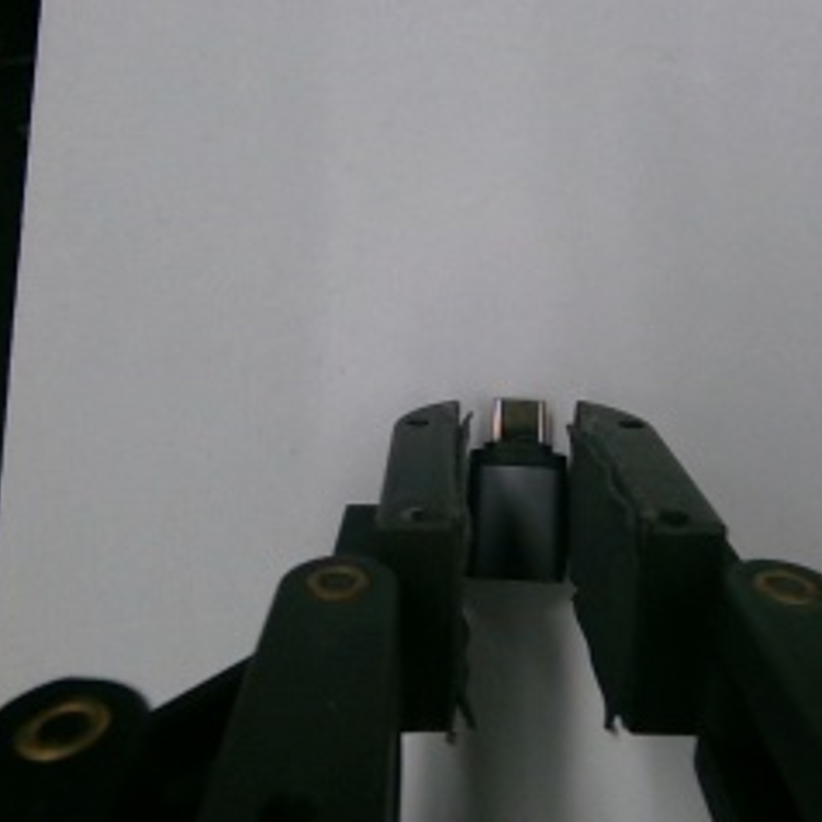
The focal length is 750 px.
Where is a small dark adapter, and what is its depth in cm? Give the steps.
Pixel: (516, 467)
Opposite edges: (518, 402), (518, 578)
Size in pixels = 578 − 402 = 176 px
Physical size ≈ 2.2 cm
Distance from the camera = focal length × physical size / size in pixels = 750 × 2.2 / 176 = 9.4 cm
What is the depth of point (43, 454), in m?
0.116
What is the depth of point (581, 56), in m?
0.130
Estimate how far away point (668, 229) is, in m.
0.123
